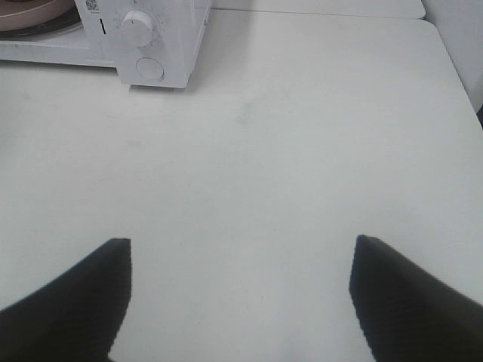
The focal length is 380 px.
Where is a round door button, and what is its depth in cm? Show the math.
Pixel: (136, 24)
Edge pixels: (120, 28), (152, 28)
Size in the image = 152 - 120 = 32 px
Physical size: about 3.7 cm
Depth = focal length * physical size / size in the image = 380 * 3.7 / 32 = 43.9 cm
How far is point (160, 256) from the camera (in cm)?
36.0
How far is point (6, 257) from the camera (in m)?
0.357
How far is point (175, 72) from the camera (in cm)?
48.2
